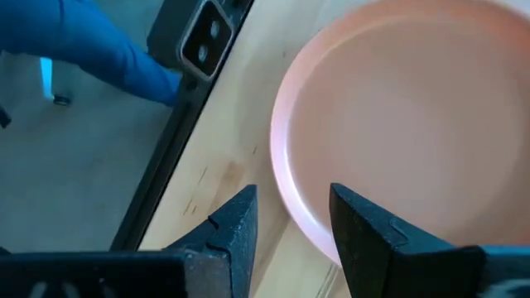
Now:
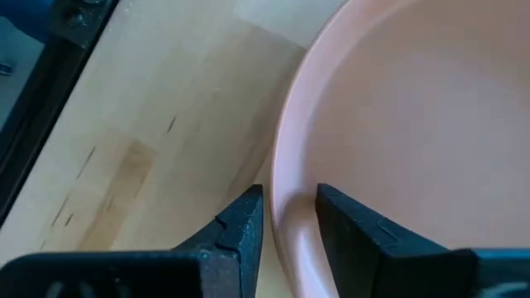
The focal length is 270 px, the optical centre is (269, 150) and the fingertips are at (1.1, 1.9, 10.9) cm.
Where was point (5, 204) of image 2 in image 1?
[156, 202]
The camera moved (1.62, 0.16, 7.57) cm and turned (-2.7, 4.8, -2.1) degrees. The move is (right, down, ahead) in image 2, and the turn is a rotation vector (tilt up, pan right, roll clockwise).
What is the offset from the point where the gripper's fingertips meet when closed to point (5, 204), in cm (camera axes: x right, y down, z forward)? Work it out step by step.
Same point in image 1: (156, 202)
Lens distortion: small
With the camera's turn undone = (156, 202) rotated by (2.7, -4.8, 2.1) degrees = (128, 186)
Disparity in x = 128 − 5 = 123 px
Pixels from centre = 128 − 269 = -141 px
Depth = (focal length × move right − pixels from centre × move ahead) / disparity = (270 × 1.62 − (-141) × 7.57) / 123 = (437.4 − (-1067.37)) / 123 = 1504.77 / 123 = 12.2 cm
Right of the camera ≈ -12.1 cm
Down from the camera ≈ 2.5 cm
Offset = (right, down, depth) − fingertips = (-12.1, 2.5, 12.2) − (1.1, 1.9, 10.9) = (-13.2, 0.6, 1.3) cm
Between the fingers? no
